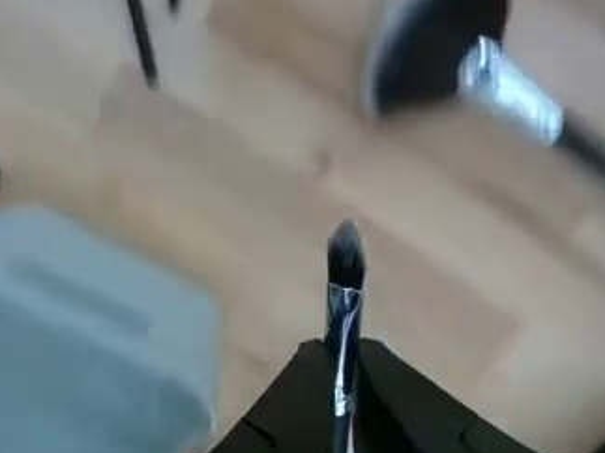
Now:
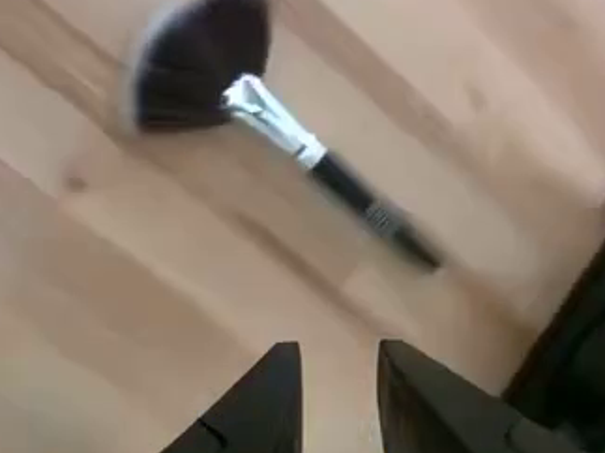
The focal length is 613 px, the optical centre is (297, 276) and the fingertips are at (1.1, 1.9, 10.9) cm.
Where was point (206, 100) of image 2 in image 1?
[440, 72]
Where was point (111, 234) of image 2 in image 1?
[357, 206]
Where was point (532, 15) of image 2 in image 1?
out of view
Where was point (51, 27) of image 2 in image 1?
[296, 26]
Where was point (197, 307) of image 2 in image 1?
[434, 262]
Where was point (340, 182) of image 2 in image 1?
[576, 139]
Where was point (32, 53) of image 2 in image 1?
[282, 53]
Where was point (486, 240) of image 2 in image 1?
out of view
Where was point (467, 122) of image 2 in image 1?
out of view
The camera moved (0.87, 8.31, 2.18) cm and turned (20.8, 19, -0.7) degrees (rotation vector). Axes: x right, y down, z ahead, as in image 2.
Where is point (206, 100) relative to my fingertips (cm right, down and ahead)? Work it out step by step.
Same point in image 1: (440, 72)
Lens distortion: small
Corrected for the turn = (440, 72) rotated by (-20.8, -19, 0.7) degrees = (231, 306)
Parallax in y = 306 - 100 = 206 px
Pixels from centre = 306 - 276 = 30 px
Depth = (focal length · move down - pixels from centre · move ahead) / parallax = (613 · 8.31 - 30 · 2.18) / 206 = (5094.03 - 65.4) / 206 = 5028.63 / 206 = 24.4 cm
Right of the camera = (x - centre x) · depth / focal length = (206 - 297) · 24.4 / 613 = -3.6 cm
Down from the camera = (y - centre y) · depth / focal length = (100 - 276) · 24.4 / 613 = -7.0 cm
Offset = (right, down, depth) - fingertips = (-3.6, -7.0, 24.4) - (1.1, 1.9, 10.9) = (-4.7, -8.9, 13.5) cm
Between the fingers? no
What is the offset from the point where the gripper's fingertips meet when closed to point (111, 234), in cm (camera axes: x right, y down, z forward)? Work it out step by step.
Same point in image 1: (357, 206)
Lens distortion: small
Corrected for the turn = (357, 206) rotated by (-20.8, -19, 0.7) degrees = (147, 435)
Parallax in y = 435 - 234 = 201 px
Pixels from centre = 435 - 276 = 159 px
Depth = (focal length · move down - pixels from centre · move ahead) / parallax = (613 · 8.31 - 159 · 2.18) / 201 = (5094.03 - 346.62) / 201 = 4747.41 / 201 = 23.6 cm
Right of the camera = (x - centre x) · depth / focal length = (111 - 297) · 23.6 / 613 = -7.2 cm
Down from the camera = (y - centre y) · depth / focal length = (234 - 276) · 23.6 / 613 = -1.6 cm
Offset = (right, down, depth) - fingertips = (-7.2, -1.6, 23.6) - (1.1, 1.9, 10.9) = (-8.3, -3.5, 12.7) cm
Between the fingers? no
